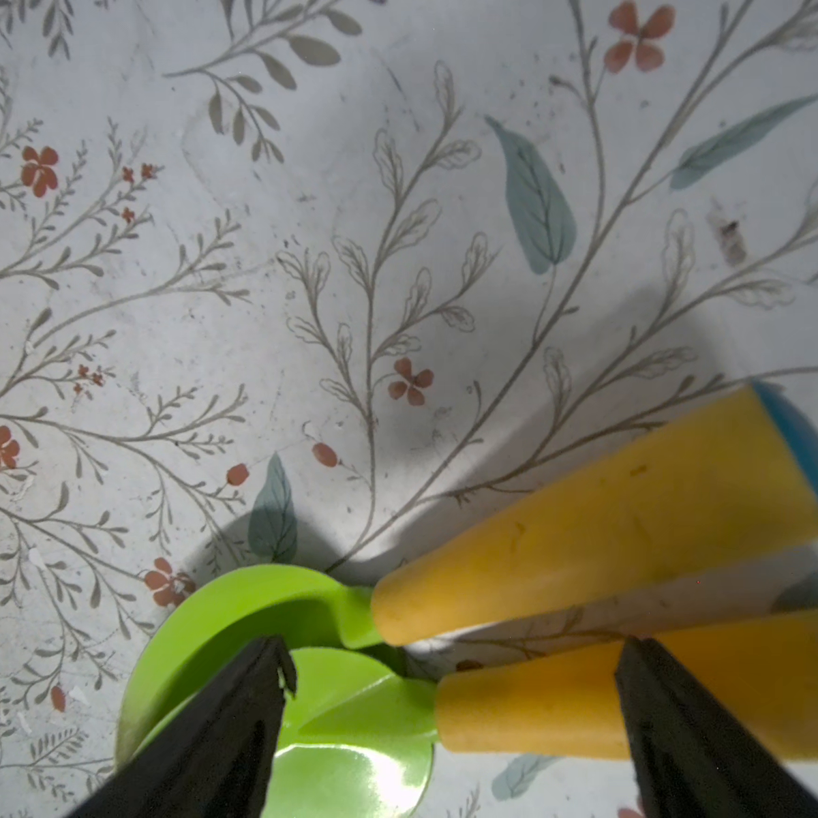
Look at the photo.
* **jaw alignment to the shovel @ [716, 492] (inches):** right: 1.7, up: 1.6
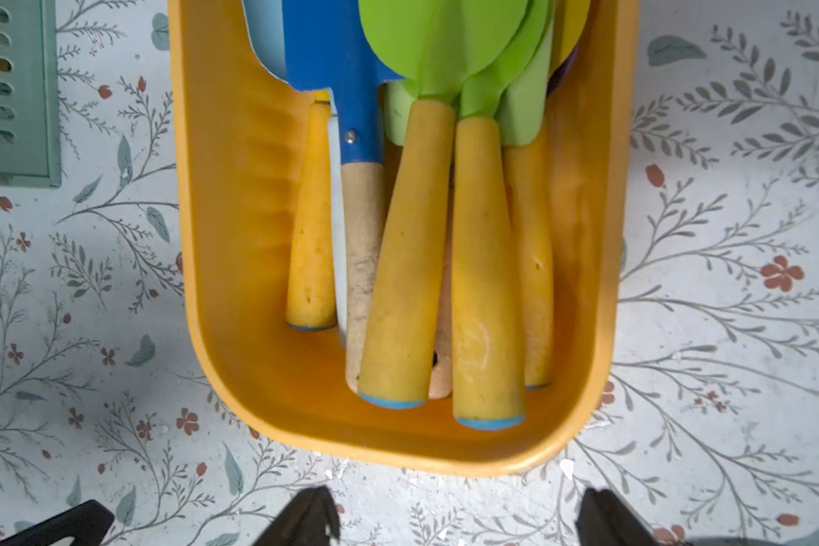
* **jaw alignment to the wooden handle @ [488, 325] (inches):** right: 0.3, up: 0.3
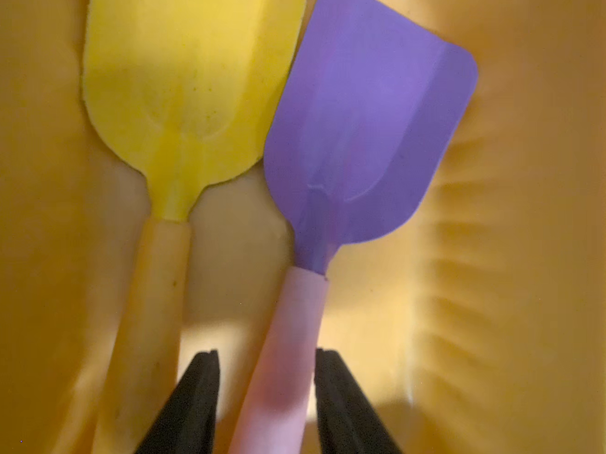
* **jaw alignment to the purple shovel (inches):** right: 1.9, up: 2.7
